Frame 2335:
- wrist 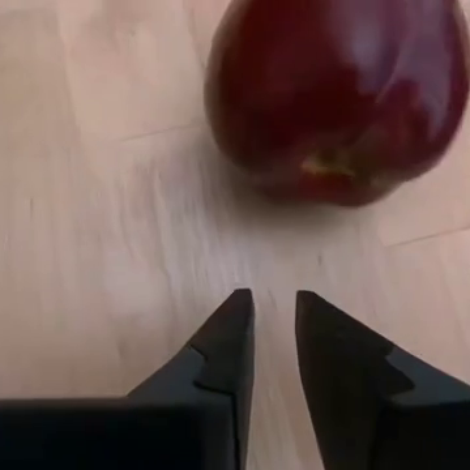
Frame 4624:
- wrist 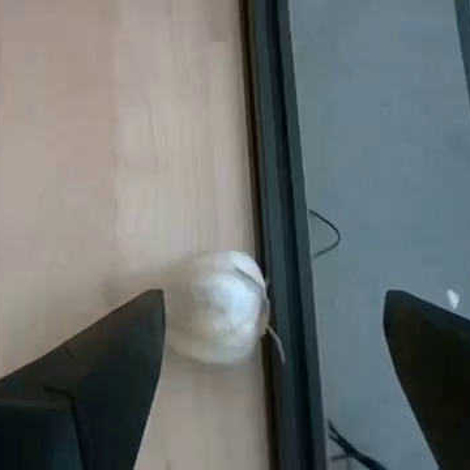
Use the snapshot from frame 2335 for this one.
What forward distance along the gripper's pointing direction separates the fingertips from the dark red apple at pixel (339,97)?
0.8 centimetres.
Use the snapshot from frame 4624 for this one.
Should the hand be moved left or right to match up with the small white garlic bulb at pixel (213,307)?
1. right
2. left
2
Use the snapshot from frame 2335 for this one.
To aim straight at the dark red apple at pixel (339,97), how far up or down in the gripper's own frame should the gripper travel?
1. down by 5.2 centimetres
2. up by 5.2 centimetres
2
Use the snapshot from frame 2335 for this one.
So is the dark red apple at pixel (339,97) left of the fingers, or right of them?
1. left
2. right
2
